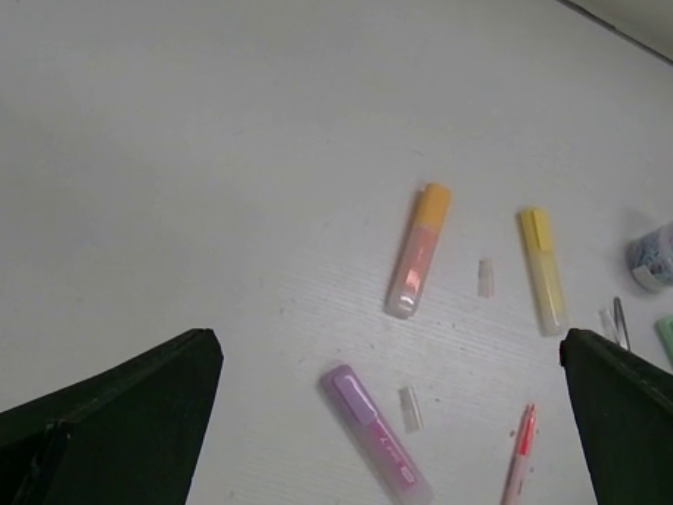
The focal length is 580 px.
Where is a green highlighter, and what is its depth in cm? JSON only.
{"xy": [672, 329], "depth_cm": 55.2}
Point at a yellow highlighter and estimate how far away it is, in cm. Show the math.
Location: (535, 221)
Edges: (532, 208), (556, 334)
Apparent size = √((556 - 532)² + (334 - 208)²) = 128 px
Physical size ≈ 11.6 cm
Depth = focal length · physical size / apparent size = 580 · 11.6 / 128 = 52.6 cm
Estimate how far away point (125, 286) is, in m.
0.385
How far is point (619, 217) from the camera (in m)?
0.588
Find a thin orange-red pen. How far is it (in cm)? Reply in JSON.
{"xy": [529, 423], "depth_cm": 47.3}
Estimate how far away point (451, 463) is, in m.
0.438
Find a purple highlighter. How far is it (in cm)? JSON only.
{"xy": [342, 386], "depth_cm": 41.0}
